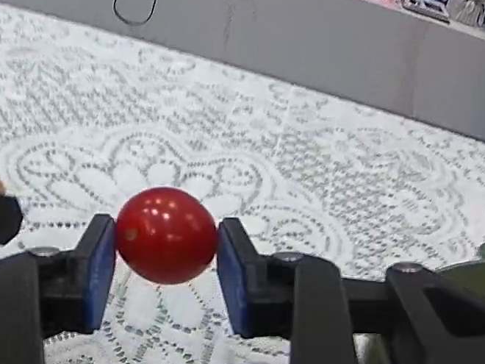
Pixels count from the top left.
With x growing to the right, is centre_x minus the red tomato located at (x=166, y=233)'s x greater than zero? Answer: yes
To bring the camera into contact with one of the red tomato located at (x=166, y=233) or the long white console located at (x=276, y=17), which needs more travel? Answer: the long white console
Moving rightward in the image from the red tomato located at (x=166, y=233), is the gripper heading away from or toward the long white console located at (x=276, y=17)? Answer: toward
